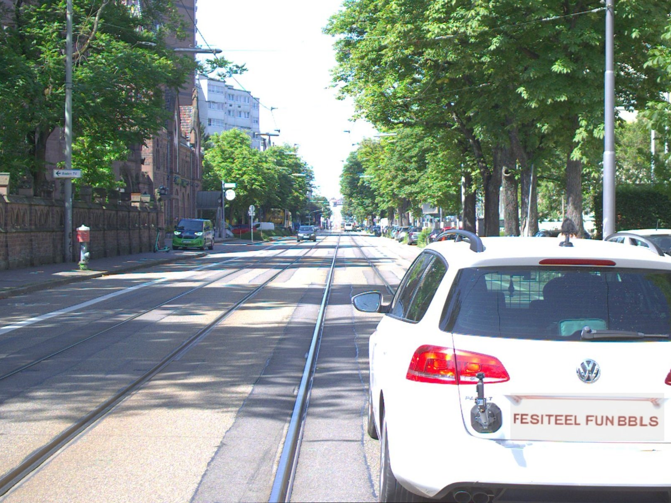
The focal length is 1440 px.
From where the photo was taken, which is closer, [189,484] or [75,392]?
[189,484]

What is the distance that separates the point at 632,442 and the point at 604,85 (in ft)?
97.3

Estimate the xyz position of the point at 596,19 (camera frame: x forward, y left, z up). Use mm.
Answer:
(34382, -6244, 5513)

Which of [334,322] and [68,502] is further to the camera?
[334,322]

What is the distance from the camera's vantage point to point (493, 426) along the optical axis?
600cm

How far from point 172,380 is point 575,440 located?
8.66 meters

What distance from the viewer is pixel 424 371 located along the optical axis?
6.32 m

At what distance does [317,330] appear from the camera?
1993 cm

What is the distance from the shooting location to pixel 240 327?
20698 mm

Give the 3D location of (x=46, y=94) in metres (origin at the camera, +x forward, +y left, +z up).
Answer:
(48.57, 9.76, 5.27)

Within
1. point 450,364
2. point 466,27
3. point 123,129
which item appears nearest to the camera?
point 450,364

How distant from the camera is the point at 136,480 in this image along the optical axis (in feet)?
28.1

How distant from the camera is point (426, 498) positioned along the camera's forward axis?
6046mm

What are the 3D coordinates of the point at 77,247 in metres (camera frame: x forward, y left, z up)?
(50.90, 9.13, 0.12)

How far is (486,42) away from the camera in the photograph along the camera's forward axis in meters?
43.4

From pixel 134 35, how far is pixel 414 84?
12.4 meters

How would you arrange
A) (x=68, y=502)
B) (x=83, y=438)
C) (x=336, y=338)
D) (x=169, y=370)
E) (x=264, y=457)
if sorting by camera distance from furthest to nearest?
1. (x=336, y=338)
2. (x=169, y=370)
3. (x=83, y=438)
4. (x=264, y=457)
5. (x=68, y=502)

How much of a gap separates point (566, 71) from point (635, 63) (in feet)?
17.3

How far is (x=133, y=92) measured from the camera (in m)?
56.6

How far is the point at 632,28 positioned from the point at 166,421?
1016 inches

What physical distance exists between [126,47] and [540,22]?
24.7 metres

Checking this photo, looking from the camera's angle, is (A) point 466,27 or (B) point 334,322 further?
(A) point 466,27

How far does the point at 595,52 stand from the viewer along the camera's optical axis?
34.5 metres
